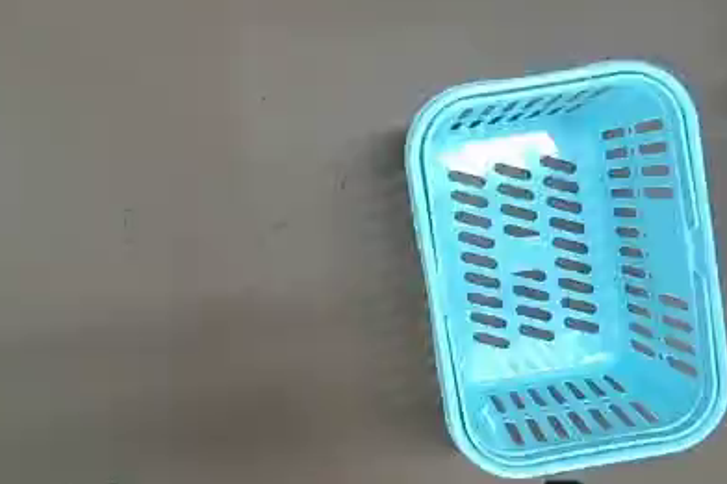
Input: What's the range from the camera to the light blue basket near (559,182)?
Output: I'd estimate 63.3 centimeters.
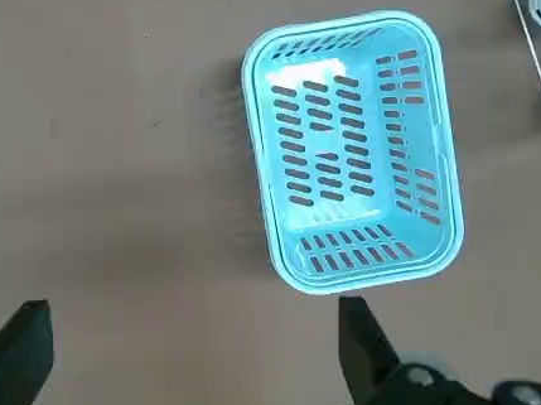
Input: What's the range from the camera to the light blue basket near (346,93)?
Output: I'd estimate 63.4 centimeters.
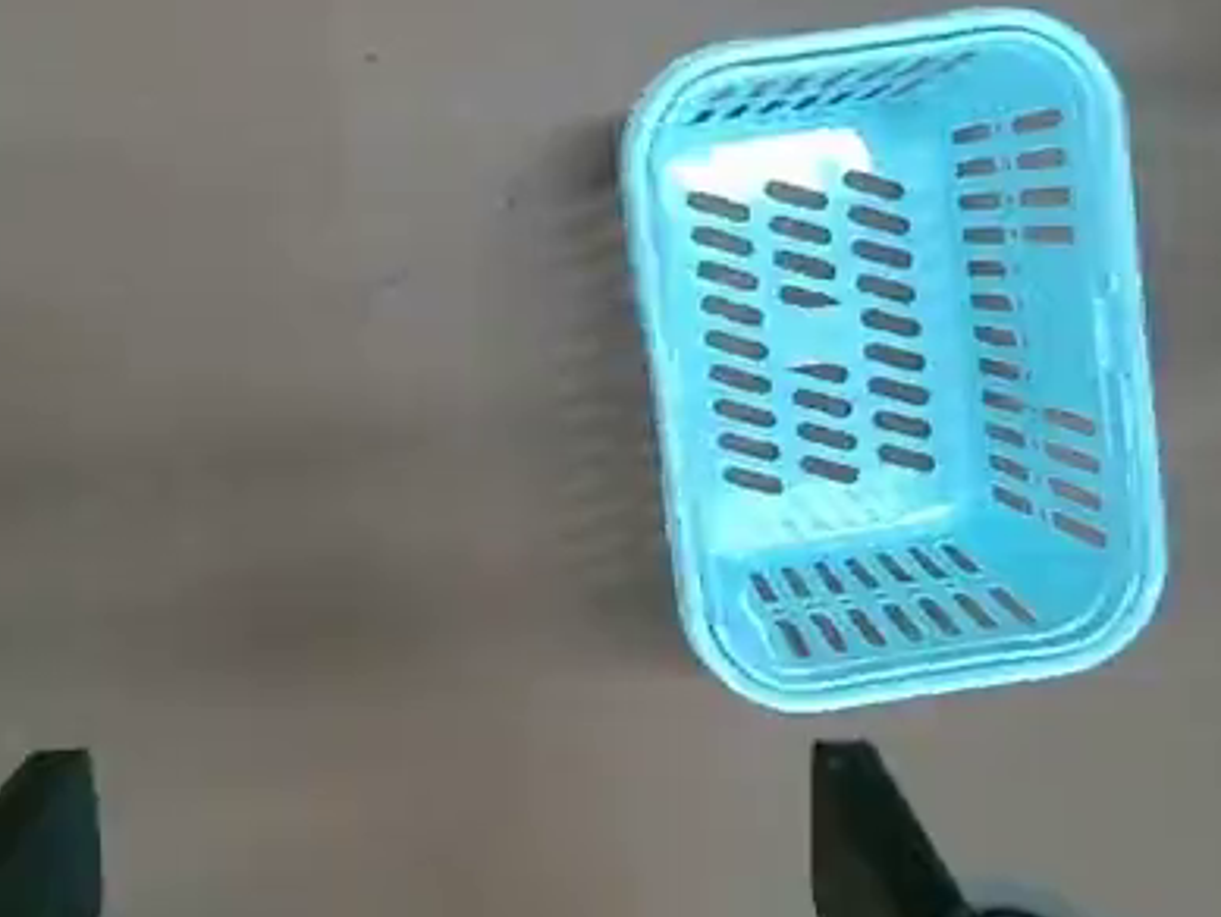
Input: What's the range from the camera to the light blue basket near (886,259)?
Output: I'd estimate 63.4 centimeters.
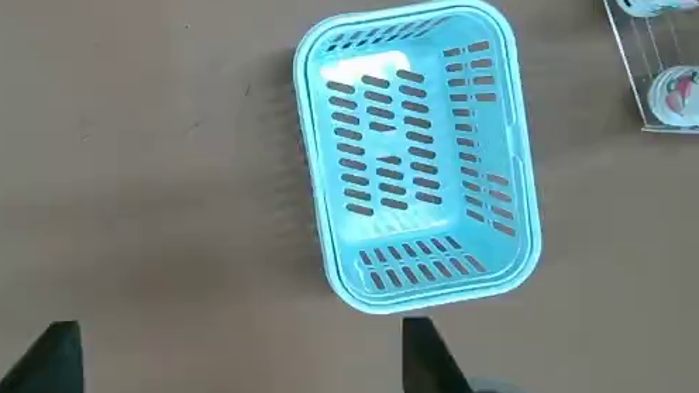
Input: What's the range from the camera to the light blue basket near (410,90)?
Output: I'd estimate 63.5 centimeters.
